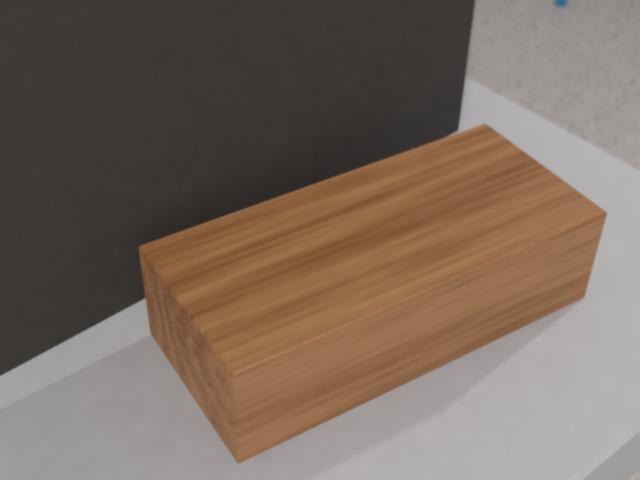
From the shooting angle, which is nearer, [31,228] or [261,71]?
[31,228]

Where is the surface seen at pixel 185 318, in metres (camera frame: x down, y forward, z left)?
(0.020, 0.242, 0.034)

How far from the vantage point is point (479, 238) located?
0.864 feet

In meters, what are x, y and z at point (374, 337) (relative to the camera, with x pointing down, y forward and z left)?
(0.025, 0.246, -0.014)

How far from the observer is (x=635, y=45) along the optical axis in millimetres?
2116

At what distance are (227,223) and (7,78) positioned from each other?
0.240 feet

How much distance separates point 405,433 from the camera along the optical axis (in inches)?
10.01

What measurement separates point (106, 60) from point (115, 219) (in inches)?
1.94

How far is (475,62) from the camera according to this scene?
2044 mm

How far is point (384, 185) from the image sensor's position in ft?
0.92

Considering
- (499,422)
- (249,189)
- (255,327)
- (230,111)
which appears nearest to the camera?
(255,327)

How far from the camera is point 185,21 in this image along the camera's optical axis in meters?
0.25

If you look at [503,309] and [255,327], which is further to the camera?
[503,309]

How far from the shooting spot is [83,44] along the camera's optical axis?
23.2 centimetres

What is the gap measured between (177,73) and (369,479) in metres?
0.12

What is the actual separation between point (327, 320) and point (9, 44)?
0.10 meters

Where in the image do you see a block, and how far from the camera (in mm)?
(364,282), 248 mm

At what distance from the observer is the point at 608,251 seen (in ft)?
1.03
